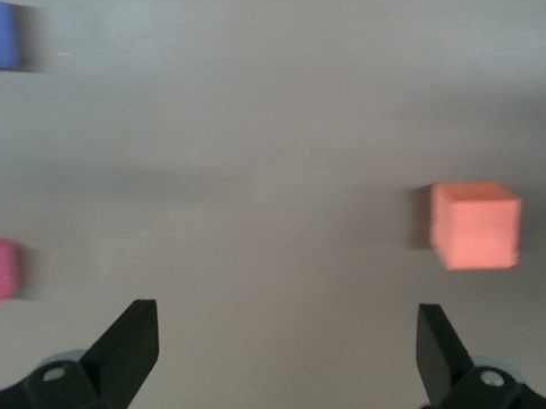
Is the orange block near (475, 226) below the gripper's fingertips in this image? no
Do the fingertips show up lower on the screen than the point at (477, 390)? no
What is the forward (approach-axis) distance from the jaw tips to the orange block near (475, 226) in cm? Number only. 21.9
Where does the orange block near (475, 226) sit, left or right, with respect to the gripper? right
